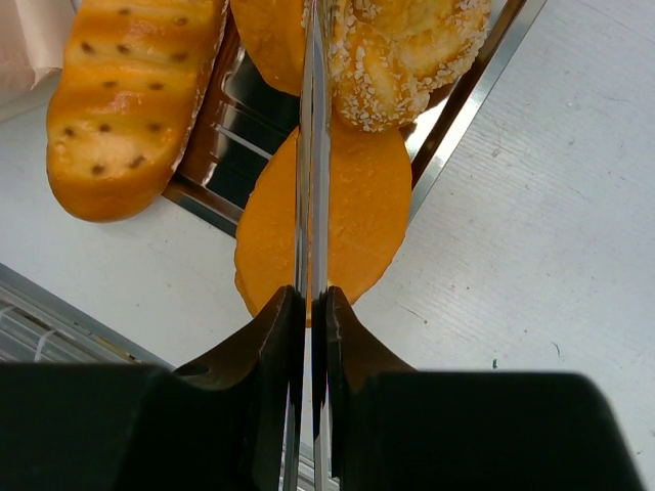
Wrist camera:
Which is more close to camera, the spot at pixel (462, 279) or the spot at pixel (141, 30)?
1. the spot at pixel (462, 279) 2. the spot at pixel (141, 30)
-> 2.
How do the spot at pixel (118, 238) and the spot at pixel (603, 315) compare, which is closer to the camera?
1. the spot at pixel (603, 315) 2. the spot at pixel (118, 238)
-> 1.
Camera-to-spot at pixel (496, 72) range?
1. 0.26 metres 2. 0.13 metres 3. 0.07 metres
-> 1.
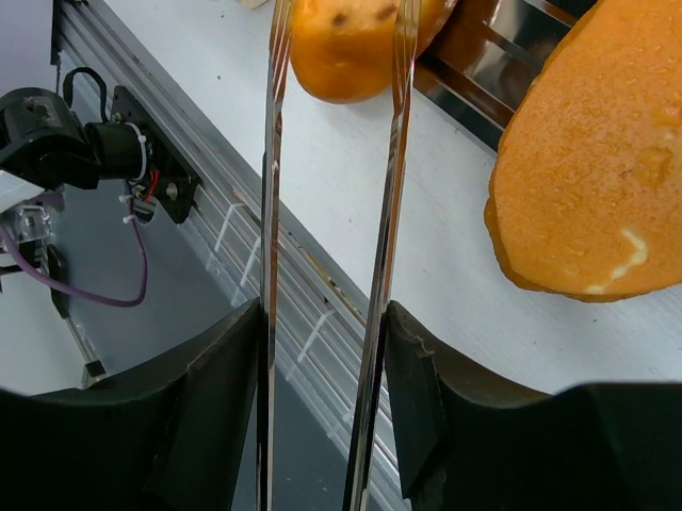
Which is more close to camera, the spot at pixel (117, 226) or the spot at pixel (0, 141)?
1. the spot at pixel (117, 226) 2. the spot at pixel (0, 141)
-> 2.
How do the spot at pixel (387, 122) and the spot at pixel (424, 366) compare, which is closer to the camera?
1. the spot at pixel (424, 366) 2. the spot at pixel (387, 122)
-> 1.
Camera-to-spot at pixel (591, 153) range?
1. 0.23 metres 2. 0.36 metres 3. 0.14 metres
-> 3.
